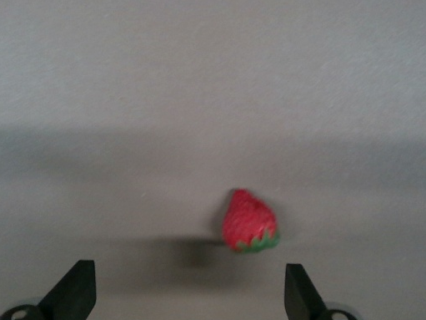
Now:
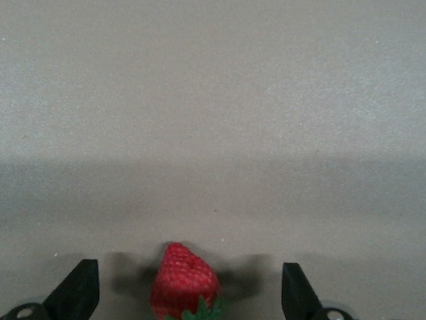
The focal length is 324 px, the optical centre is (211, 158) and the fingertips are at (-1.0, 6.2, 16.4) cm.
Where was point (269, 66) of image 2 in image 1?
[326, 44]
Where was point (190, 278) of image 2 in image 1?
[255, 215]
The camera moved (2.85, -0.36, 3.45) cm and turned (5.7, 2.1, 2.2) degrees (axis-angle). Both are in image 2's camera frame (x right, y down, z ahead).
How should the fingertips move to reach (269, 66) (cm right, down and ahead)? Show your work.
In image 1: (326, 44)
Lens distortion: small
Without the rotation = (326, 44) rotated by (-5.7, -2.1, -2.2) degrees = (306, 76)
Parallax in x = 306 - 269 = 37 px
Pixels from centre = 306 - 211 = 95 px
Depth = (focal length * move right - pixels from centre * move ahead) / parallax = (324 * 2.85 - 95 * 3.45) / 37 = (923.4 - 327.75) / 37 = 595.65 / 37 = 16.1 cm
Right of the camera = (x - centre x) * depth / focal length = (269 - 211) * 16.1 / 324 = 2.9 cm
Down from the camera = (y - centre y) * depth / focal length = (66 - 158) * 16.1 / 324 = -4.6 cm
From the fingertips = (right, down, depth) - fingertips = (2.9, -4.6, 16.1) - (-1.0, 6.2, 16.4) = (3.9, -10.8, -0.3) cm
Is that point where the fingertips would close? no
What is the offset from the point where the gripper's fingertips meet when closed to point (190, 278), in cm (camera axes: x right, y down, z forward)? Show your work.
In image 1: (255, 215)
Lens distortion: small
Without the rotation = (255, 215) rotated by (-5.7, -2.1, -2.2) degrees = (247, 247)
Parallax in x = 247 - 190 = 57 px
Pixels from centre = 247 - 211 = 36 px
Depth = (focal length * move right - pixels from centre * move ahead) / parallax = (324 * 2.85 - 36 * 3.45) / 57 = (923.4 - 124.2) / 57 = 799.2 / 57 = 14.0 cm
Right of the camera = (x - centre x) * depth / focal length = (190 - 211) * 14.0 / 324 = -0.9 cm
Down from the camera = (y - centre y) * depth / focal length = (278 - 158) * 14.0 / 324 = 5.2 cm
From the fingertips = (right, down, depth) - fingertips = (-0.9, 5.2, 14.0) - (-1.0, 6.2, 16.4) = (0.1, -1.0, -2.4) cm
Is that point where the fingertips would close? maybe
